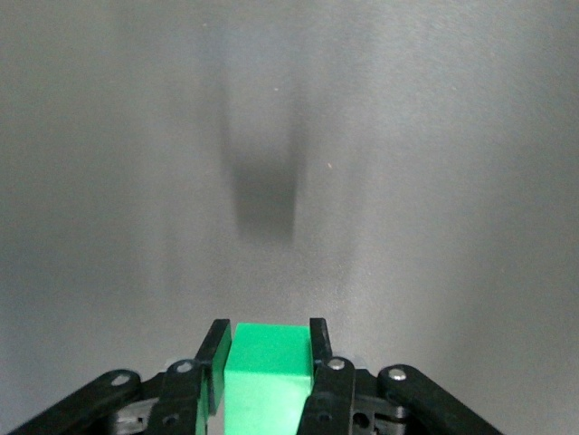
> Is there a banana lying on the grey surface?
No, there isn't.
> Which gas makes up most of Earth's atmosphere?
Nitrogen makes up most of Earth's atmosphere.
> Say which is nearer to the lens: pixel [99, 48] or pixel [258, 287].
pixel [99, 48]
> How do the green cube seen at [267, 363] and pixel [73, 66] compare, which is closer to the camera?
green cube seen at [267, 363]
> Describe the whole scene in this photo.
A black two-fingered gripper at the bottom of the view holds a bright green block between its fingers. Beyond it is a plain grey surface with a soft dark shadow and a few tiny pale specks.
> Is it pixel [176, 379] or pixel [481, 311] that's farther from the camera?
pixel [481, 311]
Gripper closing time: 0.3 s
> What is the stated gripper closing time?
0.3 s
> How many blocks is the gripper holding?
The gripper is holding one block.
